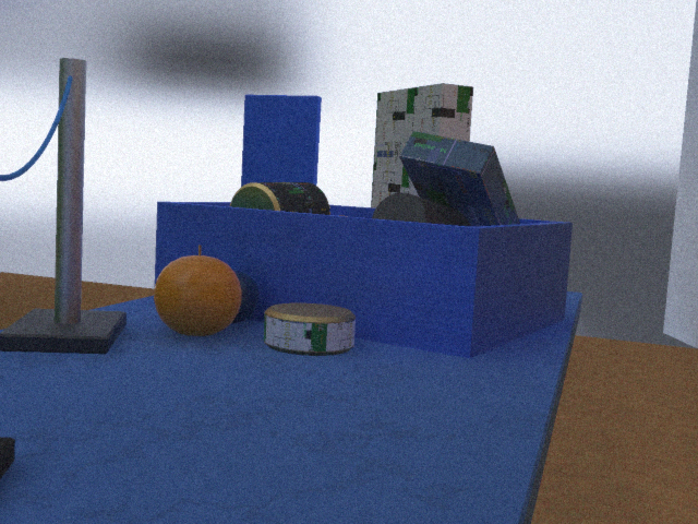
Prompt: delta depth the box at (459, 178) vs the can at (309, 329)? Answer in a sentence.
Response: The distance from the camera to the box at (459, 178) minus the distance to the can at (309, 329) comes out to 6.1 in.

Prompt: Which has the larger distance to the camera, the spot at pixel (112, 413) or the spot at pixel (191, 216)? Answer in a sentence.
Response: Between the spot at pixel (112, 413) and the spot at pixel (191, 216), the object deeper in the scene is the spot at pixel (191, 216).

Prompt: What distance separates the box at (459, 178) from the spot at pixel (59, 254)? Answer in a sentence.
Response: The Euclidean distance from the box at (459, 178) to the spot at pixel (59, 254) measures 16.4 in.

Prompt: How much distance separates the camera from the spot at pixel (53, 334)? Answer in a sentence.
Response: In this image, the depth of the spot at pixel (53, 334) is roughly 26.3 in.

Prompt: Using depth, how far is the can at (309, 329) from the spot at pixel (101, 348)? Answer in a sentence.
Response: The actual distance between the can at (309, 329) and the spot at pixel (101, 348) is close to 7.0 in.

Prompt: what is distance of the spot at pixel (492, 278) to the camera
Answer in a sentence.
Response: The distance between the camera and the spot at pixel (492, 278) comes out to 30.6 in.

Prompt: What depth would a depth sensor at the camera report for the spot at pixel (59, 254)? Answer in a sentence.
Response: Along the camera's viewing axis, the spot at pixel (59, 254) is 28.0 in out.

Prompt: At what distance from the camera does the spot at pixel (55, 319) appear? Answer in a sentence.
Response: The spot at pixel (55, 319) lies at roughly 28.3 in from the camera.

